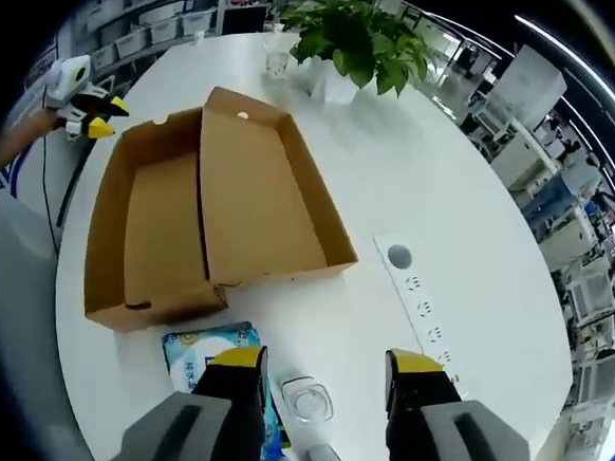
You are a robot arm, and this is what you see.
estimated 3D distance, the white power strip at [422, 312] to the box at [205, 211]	302 mm.
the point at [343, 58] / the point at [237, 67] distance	455 mm.
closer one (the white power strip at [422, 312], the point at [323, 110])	The white power strip at [422, 312].
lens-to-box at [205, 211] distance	197 mm.
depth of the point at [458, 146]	568 mm.
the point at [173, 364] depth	144 mm.
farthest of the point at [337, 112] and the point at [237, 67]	The point at [237, 67].
